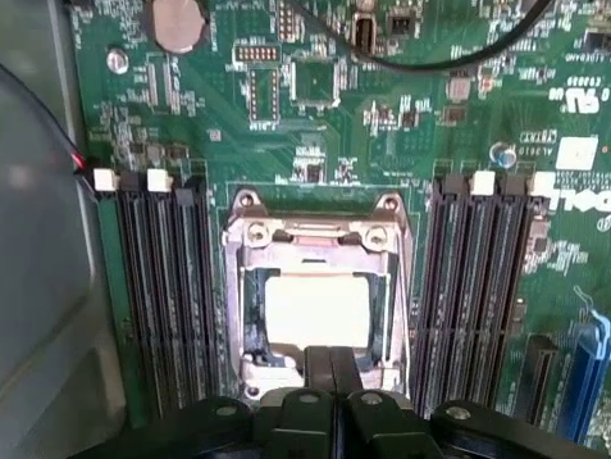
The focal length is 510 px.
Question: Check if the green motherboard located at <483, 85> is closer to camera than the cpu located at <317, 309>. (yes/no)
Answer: yes

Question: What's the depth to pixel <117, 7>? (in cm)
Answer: ~17.7 centimeters

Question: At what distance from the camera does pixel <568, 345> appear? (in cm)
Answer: ~22.1 centimeters

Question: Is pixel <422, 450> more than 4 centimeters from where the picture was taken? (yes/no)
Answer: yes

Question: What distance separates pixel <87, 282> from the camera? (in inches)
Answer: ~8.2 inches

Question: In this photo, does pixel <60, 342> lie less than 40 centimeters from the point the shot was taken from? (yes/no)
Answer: yes

